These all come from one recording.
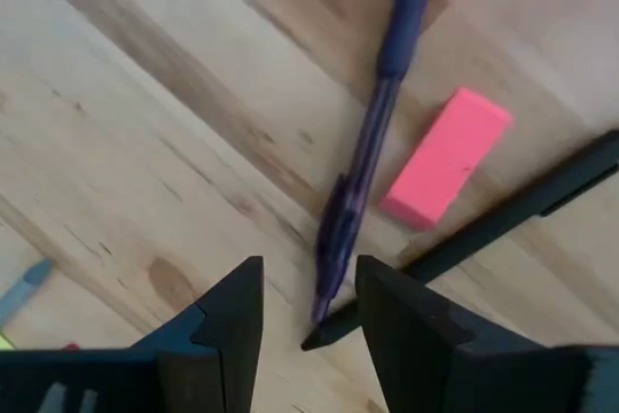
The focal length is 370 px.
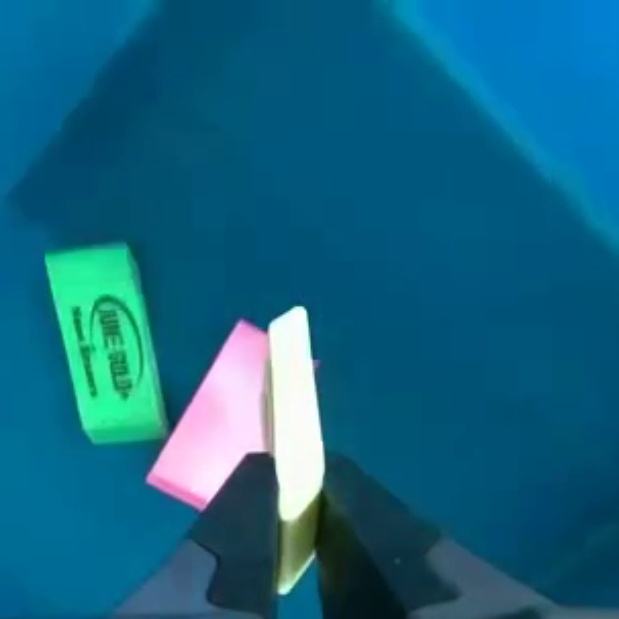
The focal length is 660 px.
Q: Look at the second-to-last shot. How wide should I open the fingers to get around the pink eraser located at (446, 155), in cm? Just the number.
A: 2.1
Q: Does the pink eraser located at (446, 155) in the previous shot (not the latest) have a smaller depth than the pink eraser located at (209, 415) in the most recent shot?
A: yes
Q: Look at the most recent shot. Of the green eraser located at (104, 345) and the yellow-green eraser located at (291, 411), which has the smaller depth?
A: yellow-green eraser
